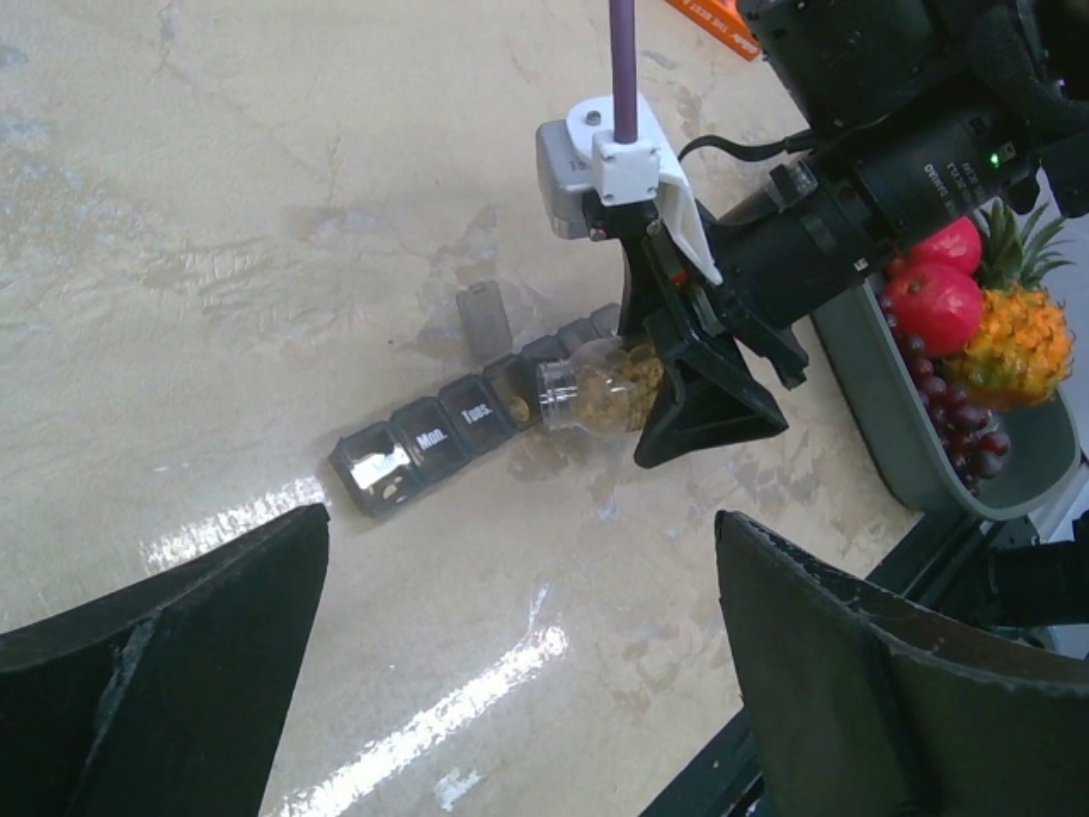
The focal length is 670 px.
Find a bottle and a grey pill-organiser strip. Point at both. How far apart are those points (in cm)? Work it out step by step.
Bottle: pixel (599, 392), depth ~ 32.6 cm
Grey pill-organiser strip: pixel (399, 458), depth ~ 30.4 cm
Difference in the image plane ~ 9.8 cm
Depth difference = 32.6 - 30.4 = 2.2 cm
Straight-line distance = sqrt(difference in the image plane**2 + depth difference**2) = sqrt(9.8**2 + 2.2**2) = 10.0 cm
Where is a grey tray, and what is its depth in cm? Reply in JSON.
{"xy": [875, 382], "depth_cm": 50.4}
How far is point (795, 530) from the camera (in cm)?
45.9
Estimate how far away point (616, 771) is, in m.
0.333
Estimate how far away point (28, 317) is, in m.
0.266
